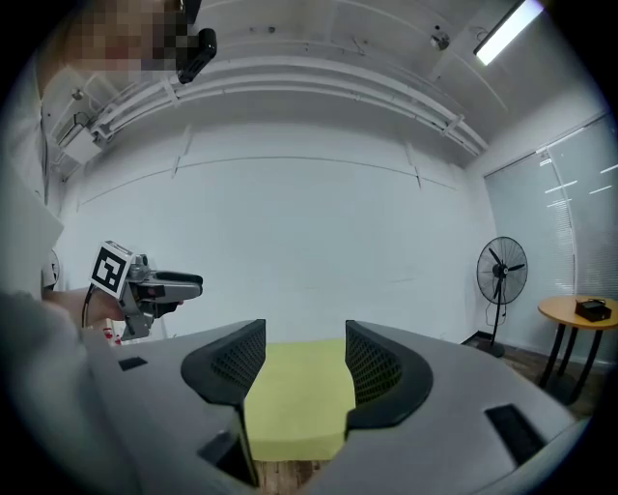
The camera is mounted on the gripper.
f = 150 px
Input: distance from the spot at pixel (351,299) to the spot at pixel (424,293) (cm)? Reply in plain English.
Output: The segment joining the spot at pixel (351,299) and the spot at pixel (424,293) has a length of 75.5 cm.
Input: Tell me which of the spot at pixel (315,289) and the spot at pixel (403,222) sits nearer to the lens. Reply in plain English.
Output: Between the spot at pixel (315,289) and the spot at pixel (403,222), the lens is nearest to the spot at pixel (315,289).
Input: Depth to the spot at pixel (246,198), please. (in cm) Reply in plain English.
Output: The range from the camera to the spot at pixel (246,198) is 100.9 cm.
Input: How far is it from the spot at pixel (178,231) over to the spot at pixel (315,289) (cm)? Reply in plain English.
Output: The straight-line distance between the spot at pixel (178,231) and the spot at pixel (315,289) is 114.4 cm.
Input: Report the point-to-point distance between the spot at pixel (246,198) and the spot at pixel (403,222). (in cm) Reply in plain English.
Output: The spot at pixel (246,198) and the spot at pixel (403,222) are 132.5 cm apart.
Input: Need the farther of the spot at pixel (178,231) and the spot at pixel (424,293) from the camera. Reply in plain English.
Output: As for the spot at pixel (178,231) and the spot at pixel (424,293), the farther away is the spot at pixel (424,293).
